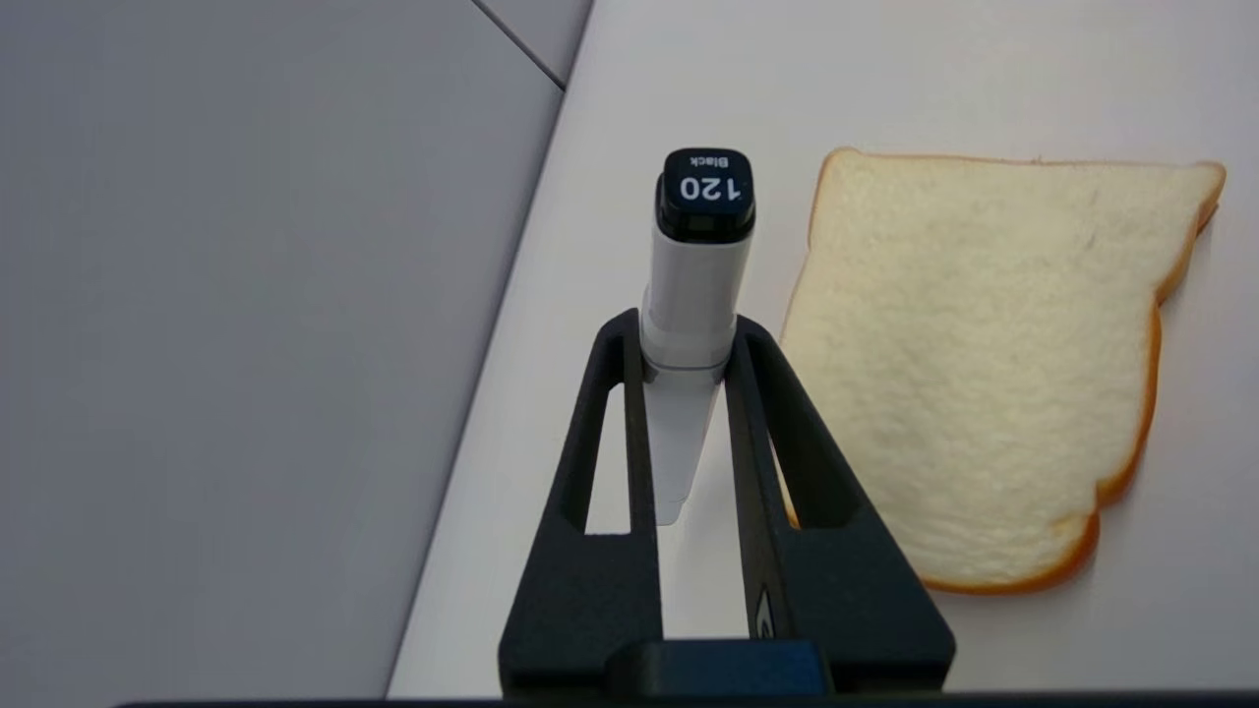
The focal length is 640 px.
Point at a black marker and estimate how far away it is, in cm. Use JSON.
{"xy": [696, 257], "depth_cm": 9.8}
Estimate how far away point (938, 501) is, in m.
0.19
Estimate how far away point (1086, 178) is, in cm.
18.8
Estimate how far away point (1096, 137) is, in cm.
20.8
